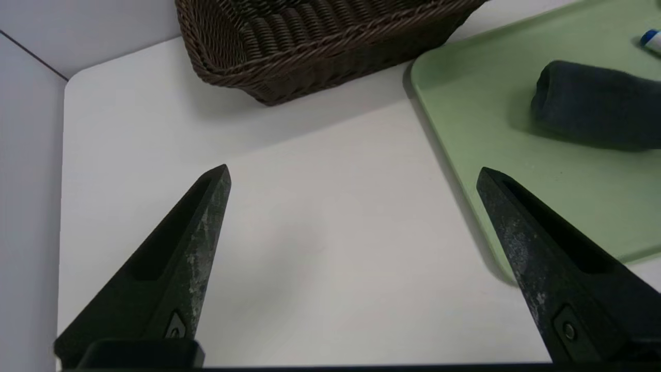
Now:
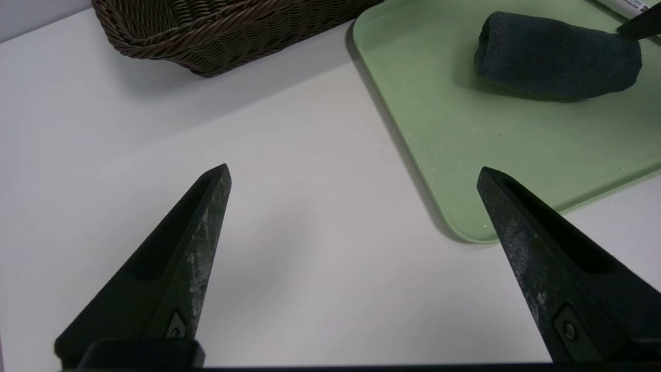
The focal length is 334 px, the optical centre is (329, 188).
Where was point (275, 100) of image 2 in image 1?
[332, 131]
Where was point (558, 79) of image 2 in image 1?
[622, 129]
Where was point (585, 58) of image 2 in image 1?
[653, 109]
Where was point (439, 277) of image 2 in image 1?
[489, 319]
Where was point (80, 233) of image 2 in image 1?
[140, 241]
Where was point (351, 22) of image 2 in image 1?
[409, 63]
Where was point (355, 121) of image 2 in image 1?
[409, 156]
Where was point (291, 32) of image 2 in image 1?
[353, 69]
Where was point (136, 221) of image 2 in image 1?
hidden
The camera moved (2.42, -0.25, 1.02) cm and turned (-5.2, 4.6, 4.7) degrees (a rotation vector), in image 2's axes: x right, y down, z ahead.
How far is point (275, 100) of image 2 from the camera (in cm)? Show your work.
In image 1: (332, 131)
Lens distortion: small
Corrected for the turn = (332, 131) rotated by (5.2, -4.6, -4.7) degrees = (299, 100)
Parallax in x = 299 - 275 = 24 px
Pixels from centre = 299 - 329 = -30 px
Depth = (focal length · move right - pixels from centre · move ahead) / parallax = (334 · 2.42 - (-30) · 1.02) / 24 = (808.28 - (-30.6)) / 24 = 838.88 / 24 = 35.0 cm
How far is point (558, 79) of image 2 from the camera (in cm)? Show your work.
In image 1: (622, 129)
Lens distortion: small
Corrected for the turn = (622, 129) rotated by (5.2, -4.6, -4.7) degrees = (577, 80)
Parallax in x = 577 - 558 = 19 px
Pixels from centre = 577 - 329 = 248 px
Depth = (focal length · move right - pixels from centre · move ahead) / parallax = (334 · 2.42 - 248 · 1.02) / 19 = (808.28 - 252.96) / 19 = 555.32 / 19 = 29.2 cm
